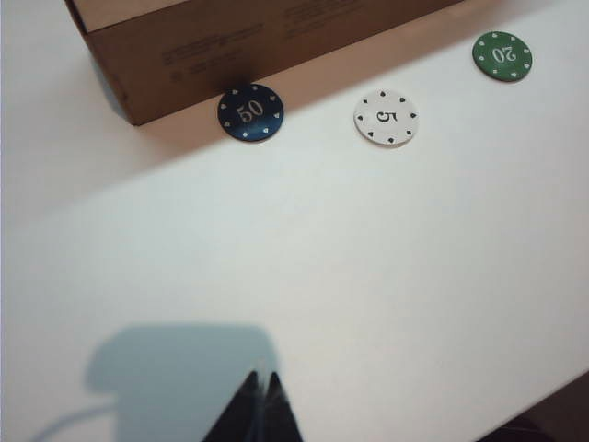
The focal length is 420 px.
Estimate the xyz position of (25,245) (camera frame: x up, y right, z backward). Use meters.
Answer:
(-0.011, -0.138, -0.209)

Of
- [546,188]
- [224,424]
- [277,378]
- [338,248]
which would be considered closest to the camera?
[224,424]

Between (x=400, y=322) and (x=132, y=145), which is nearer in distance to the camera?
(x=400, y=322)

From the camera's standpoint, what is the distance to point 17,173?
22.1 cm

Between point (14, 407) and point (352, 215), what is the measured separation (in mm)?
181

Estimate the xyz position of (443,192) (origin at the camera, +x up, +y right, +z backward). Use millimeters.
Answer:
(17, 79, -235)

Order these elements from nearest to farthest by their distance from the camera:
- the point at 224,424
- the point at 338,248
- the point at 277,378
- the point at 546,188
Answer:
the point at 224,424, the point at 277,378, the point at 338,248, the point at 546,188

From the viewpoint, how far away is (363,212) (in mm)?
228

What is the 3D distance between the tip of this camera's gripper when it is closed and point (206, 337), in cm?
11.2

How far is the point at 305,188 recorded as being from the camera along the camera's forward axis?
23.0cm

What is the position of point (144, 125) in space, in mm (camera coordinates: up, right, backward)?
(54, -89, -236)

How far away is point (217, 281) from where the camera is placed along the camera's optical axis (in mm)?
209

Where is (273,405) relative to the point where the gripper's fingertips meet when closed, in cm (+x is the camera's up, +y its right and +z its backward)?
(0.1, 0.4, 1.0)

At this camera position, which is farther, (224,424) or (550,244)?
(550,244)

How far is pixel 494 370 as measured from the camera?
20.3 centimetres

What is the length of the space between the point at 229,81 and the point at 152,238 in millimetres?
99

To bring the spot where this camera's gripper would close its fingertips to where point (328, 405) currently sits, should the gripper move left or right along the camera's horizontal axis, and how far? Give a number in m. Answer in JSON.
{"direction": "right", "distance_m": 0.021}

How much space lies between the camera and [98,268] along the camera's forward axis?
20.7 centimetres

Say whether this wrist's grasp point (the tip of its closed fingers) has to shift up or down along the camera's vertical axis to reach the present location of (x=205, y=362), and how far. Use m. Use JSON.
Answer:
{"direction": "down", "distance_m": 0.028}

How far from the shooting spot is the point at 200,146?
234 mm

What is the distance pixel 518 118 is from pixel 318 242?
148 millimetres

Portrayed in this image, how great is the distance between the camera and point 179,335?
0.652 ft

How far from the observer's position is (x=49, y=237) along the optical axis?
211mm

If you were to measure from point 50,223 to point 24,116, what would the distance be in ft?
0.223

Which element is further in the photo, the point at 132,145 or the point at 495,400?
the point at 132,145

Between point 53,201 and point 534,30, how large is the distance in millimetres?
315

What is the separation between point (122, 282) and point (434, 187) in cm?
17.3
